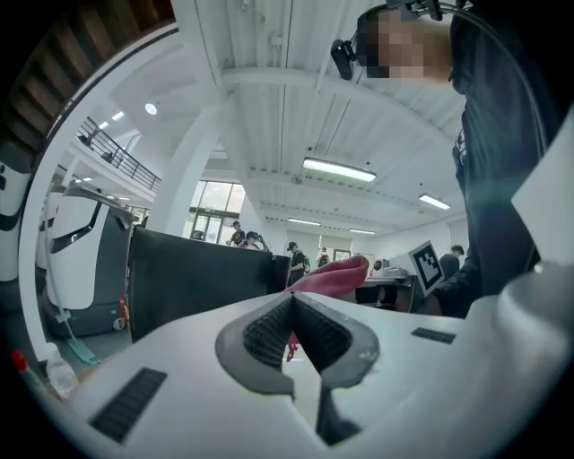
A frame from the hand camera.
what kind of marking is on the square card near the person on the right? it has a blocky black and white pattern, like a tracking marker.
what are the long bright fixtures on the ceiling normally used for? lighting up the room
What's the distance to pixel (265, 166) from the camera position? 2.66 meters
So how much further back is pixel (258, 167) than the spot at (197, 279), then? 2.48 meters
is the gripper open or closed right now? partly open
